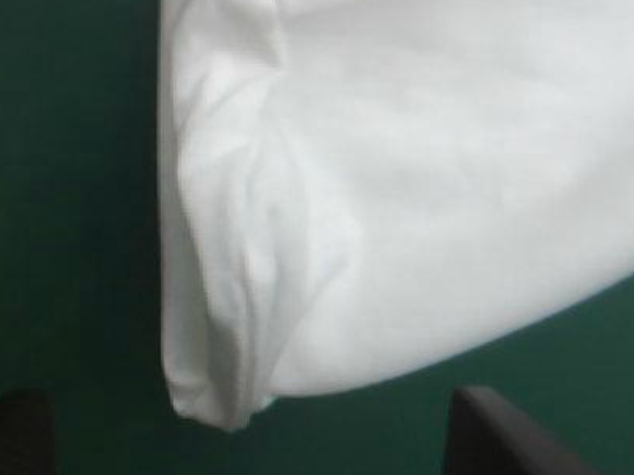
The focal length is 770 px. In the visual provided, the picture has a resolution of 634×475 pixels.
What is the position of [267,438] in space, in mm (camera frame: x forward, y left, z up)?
(185, 12, -48)

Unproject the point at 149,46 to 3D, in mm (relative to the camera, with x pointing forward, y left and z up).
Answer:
(156, 34, 39)

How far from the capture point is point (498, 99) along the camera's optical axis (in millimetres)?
171

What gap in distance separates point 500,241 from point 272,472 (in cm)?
7.7

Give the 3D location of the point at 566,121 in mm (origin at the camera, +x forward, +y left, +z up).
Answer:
(175, -54, 25)

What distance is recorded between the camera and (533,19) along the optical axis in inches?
6.61

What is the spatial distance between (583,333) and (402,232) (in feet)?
0.173

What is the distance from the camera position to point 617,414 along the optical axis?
0.199 m

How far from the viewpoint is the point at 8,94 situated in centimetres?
15.4

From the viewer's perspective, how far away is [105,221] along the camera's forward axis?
164mm

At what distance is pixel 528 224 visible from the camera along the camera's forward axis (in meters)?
0.180

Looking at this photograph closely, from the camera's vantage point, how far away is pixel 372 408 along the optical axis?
0.188m

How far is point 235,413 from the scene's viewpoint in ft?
0.576

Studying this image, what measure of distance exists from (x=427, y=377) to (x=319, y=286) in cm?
3.7

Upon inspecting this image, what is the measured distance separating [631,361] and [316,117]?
0.099 metres

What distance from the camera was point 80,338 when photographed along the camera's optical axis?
170 mm

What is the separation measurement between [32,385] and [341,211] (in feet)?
0.264

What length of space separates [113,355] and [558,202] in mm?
107
